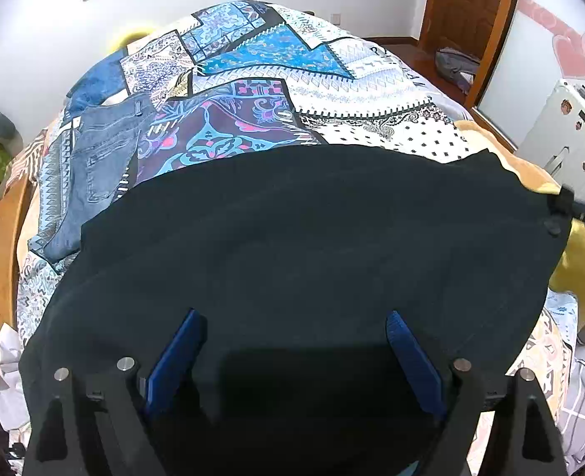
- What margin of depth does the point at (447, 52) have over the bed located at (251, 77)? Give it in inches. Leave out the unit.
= 35.0
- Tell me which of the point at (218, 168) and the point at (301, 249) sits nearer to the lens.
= point at (301, 249)
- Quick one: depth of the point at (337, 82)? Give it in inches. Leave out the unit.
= 13.7
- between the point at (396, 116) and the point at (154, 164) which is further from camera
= point at (396, 116)
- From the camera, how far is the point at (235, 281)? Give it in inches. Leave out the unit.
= 4.9
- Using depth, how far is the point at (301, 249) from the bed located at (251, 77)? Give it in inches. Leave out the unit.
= 10.5
